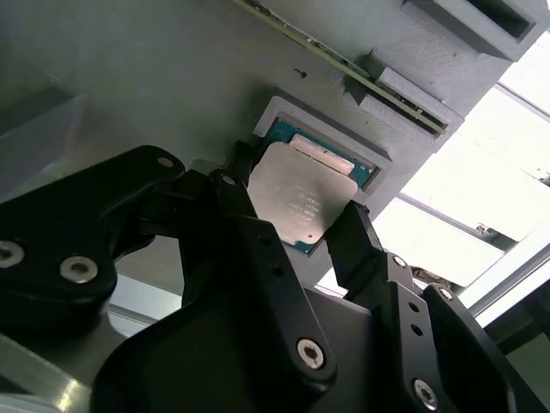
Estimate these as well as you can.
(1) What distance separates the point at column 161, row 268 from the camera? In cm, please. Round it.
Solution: Roughly 19 centimeters
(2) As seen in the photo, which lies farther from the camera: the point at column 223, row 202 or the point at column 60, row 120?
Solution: The point at column 60, row 120
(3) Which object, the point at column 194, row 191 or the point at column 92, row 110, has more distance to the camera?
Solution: The point at column 92, row 110
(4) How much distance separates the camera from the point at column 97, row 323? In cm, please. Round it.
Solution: Roughly 6 centimeters
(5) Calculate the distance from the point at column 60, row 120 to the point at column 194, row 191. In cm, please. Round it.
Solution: Roughly 7 centimeters
